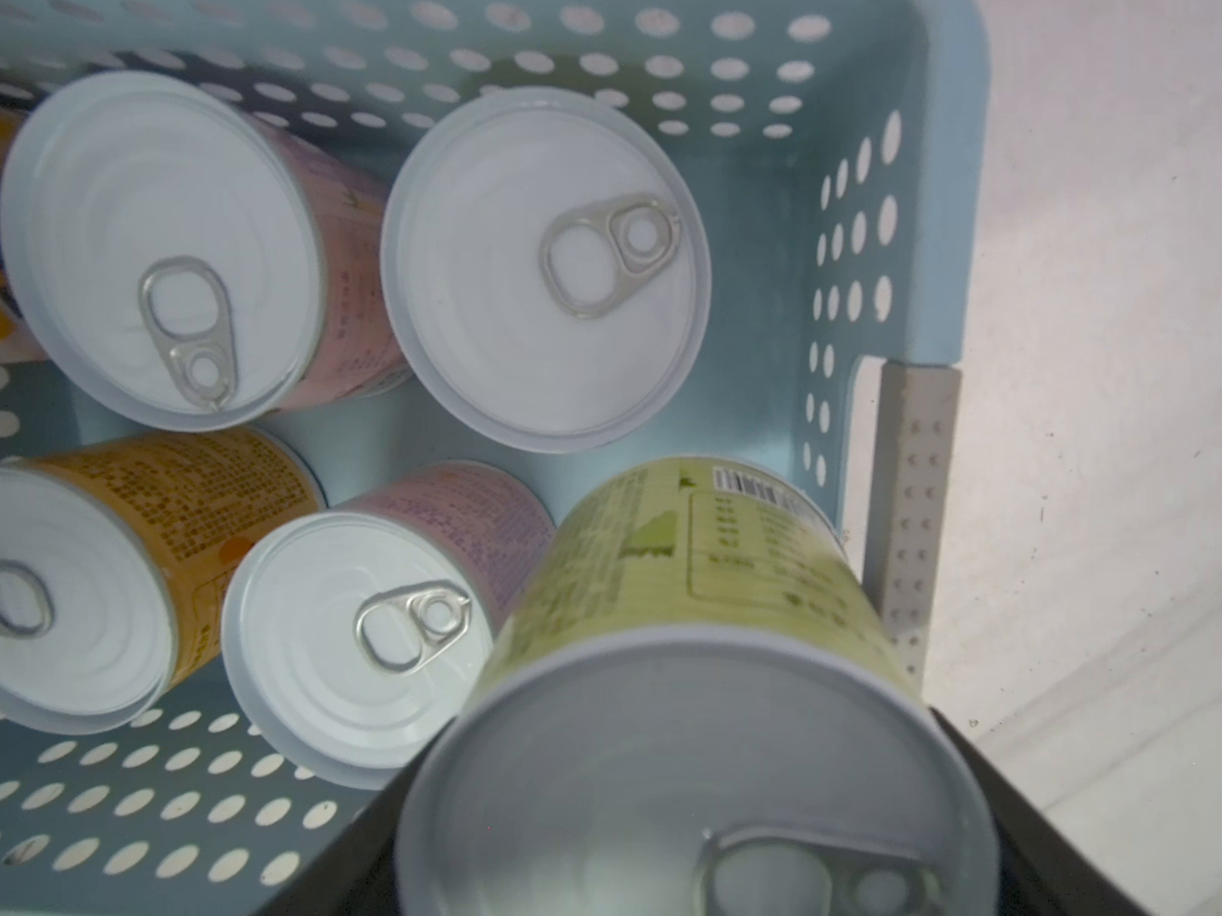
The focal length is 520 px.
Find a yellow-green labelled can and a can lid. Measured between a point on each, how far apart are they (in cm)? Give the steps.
Yellow-green labelled can: pixel (694, 542), depth ~ 7.6 cm
Can lid: pixel (545, 238), depth ~ 11.9 cm
Gap across the image ~ 6.7 cm
Depth gap = 11.9 - 7.6 = 4.3 cm
Straight-line distance = sqrt(gap across the image**2 + depth gap**2) = sqrt(6.7**2 + 4.3**2) = 8.0 cm
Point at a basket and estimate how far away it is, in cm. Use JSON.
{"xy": [812, 103], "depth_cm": 13.3}
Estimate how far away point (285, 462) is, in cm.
18.8
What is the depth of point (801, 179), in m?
0.171
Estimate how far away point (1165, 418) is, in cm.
18.5
